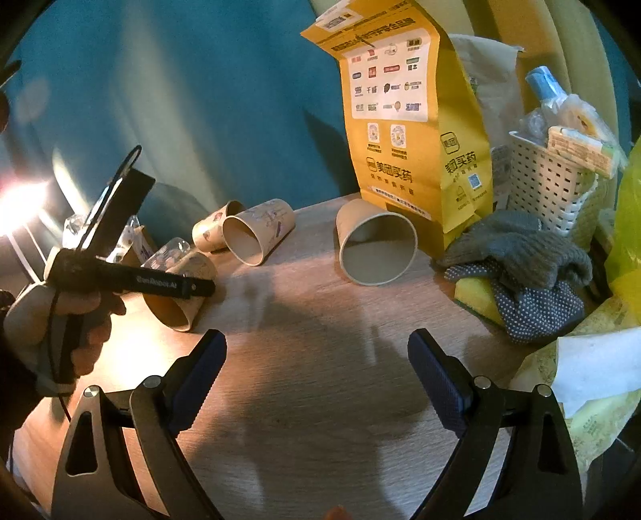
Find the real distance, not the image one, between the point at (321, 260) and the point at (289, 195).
17.4 cm
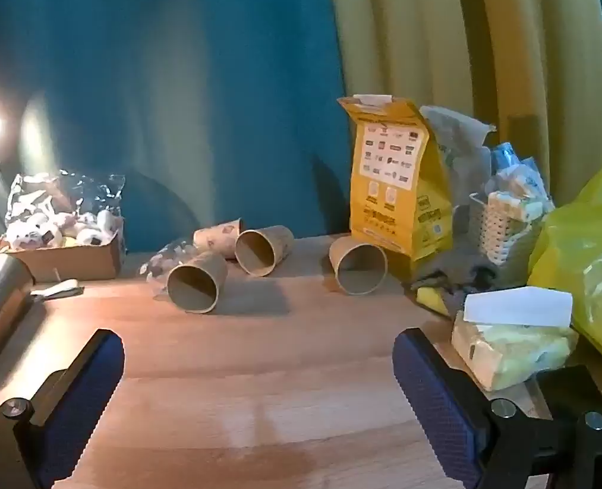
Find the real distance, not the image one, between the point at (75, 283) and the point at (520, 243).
66.2 cm
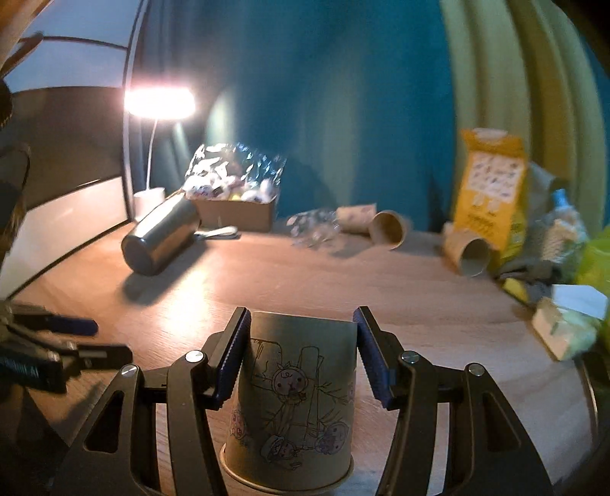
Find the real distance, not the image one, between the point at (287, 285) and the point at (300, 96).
42.4 cm
